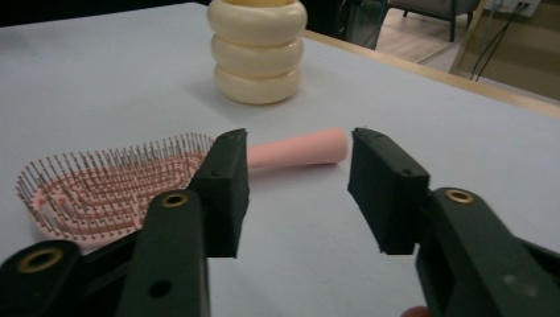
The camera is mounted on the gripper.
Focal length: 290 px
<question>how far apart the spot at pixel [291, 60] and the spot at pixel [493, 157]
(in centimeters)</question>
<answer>21.5cm or so.</answer>
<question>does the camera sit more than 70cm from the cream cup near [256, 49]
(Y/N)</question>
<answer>N</answer>
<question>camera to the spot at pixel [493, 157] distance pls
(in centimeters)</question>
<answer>Its depth is about 26.4cm.</answer>
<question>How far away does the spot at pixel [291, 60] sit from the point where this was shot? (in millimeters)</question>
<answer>Roughly 299mm.</answer>
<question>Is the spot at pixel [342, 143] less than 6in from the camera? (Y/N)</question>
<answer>N</answer>
